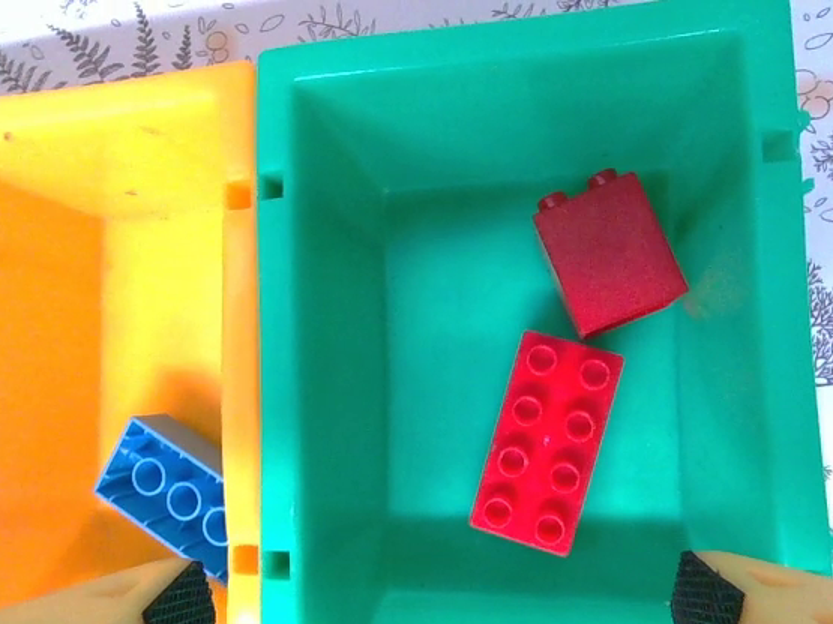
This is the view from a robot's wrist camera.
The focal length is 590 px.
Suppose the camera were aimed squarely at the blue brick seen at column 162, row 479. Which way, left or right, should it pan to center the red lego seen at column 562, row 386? right
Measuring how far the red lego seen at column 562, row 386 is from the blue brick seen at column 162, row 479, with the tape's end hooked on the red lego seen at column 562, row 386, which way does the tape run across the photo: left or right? left
